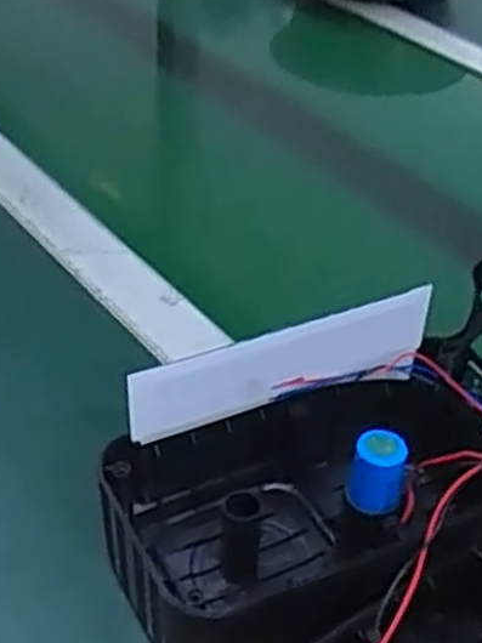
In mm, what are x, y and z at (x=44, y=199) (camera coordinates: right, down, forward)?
(-128, -78, 606)

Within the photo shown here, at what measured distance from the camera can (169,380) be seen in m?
0.35

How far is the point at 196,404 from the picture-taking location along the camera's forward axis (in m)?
0.37

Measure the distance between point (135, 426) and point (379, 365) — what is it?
115mm

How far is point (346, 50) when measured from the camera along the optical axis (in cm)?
100.4

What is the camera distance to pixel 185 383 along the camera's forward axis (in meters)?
0.36

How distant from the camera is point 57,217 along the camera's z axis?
0.58 m

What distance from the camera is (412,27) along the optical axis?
0.89m

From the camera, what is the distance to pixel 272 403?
381mm

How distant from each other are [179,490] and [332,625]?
0.09 metres

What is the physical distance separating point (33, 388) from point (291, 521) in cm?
16.1

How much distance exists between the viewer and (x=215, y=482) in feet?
1.28

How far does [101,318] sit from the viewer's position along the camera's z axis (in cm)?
50.3

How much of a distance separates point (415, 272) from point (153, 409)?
0.37 metres

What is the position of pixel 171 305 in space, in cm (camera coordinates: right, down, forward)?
(-3.9, -0.9, 52.2)

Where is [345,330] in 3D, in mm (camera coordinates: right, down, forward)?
(43, 4, 383)
